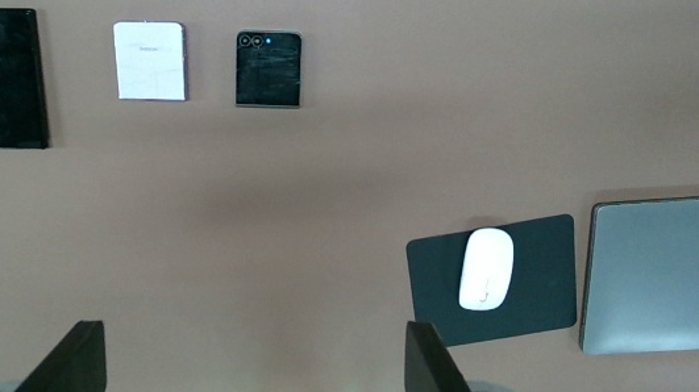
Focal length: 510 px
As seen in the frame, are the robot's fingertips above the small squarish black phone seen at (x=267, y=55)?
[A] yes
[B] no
B
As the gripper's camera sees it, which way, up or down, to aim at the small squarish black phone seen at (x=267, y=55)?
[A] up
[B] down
A
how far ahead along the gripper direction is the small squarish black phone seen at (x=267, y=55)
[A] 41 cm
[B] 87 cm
A
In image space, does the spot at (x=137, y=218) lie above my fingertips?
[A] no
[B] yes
B
